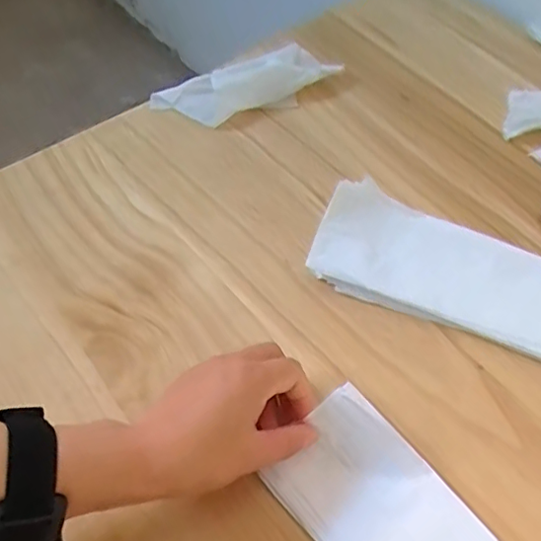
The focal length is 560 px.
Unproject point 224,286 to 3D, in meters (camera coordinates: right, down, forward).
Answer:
(-0.035, 0.012, 0.429)

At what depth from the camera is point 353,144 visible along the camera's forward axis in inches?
21.49

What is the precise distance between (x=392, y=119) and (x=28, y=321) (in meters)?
0.385

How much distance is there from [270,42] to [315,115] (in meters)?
0.146

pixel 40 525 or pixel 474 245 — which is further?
pixel 474 245

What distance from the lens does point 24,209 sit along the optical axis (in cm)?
48.7

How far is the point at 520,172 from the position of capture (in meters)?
0.534

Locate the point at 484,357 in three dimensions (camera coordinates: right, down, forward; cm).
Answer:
(15.8, 6.5, 41.6)

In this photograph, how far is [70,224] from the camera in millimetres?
475

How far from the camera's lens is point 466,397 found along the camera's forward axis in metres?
0.397

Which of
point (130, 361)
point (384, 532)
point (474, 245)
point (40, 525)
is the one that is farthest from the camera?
point (474, 245)

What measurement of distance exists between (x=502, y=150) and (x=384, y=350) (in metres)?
0.265

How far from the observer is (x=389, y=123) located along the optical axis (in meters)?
0.561

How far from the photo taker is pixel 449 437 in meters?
0.383

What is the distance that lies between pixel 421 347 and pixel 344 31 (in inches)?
15.52

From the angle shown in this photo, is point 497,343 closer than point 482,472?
No

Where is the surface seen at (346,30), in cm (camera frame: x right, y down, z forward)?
(8.5, -27.2, 63.6)

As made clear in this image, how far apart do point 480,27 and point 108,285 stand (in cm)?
53.0

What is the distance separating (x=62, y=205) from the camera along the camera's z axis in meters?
0.490

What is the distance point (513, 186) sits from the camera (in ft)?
1.719

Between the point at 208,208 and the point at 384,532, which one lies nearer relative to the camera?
the point at 384,532

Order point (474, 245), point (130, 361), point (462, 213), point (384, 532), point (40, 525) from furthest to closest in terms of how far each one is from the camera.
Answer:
point (462, 213), point (474, 245), point (130, 361), point (384, 532), point (40, 525)

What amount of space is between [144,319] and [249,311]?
0.255 feet
